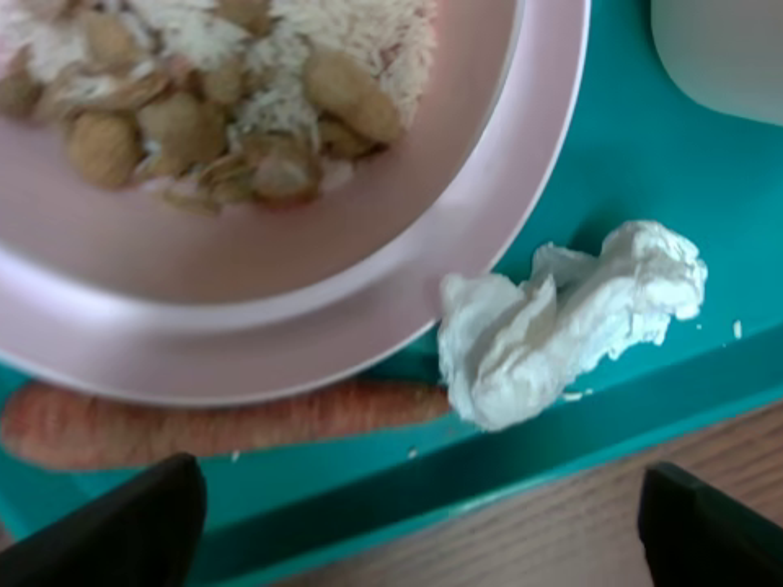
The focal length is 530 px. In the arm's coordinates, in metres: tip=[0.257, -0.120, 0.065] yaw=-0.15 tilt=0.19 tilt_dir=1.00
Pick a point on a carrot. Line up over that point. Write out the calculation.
Carrot: at (69, 431)
Where the gripper would land: (403, 344)
Error right in the image ≈ -0.088 m
Error up in the image ≈ -0.014 m
Image right, in the arm's axes = (cos(yaw), sin(yaw)) = (cos(-0.15), sin(-0.15)) = (0.989, -0.149)
Image up, in the arm's axes = (-sin(yaw), cos(yaw)) = (0.149, 0.989)
Move = error right × image right + error up × image up = -0.088 × (0.989, -0.149) + (-0.014) × (0.149, 0.989) = (-0.089, -0.001) m
Target = tip + move = (0.257, -0.120) + (-0.089, -0.001) = (0.168, -0.121) m
Distance to move = √((-0.089)² + (-0.001)²) = 0.089 m
Lined up already (within 0.02 m)? 0.089 ≥ 0.02, so no
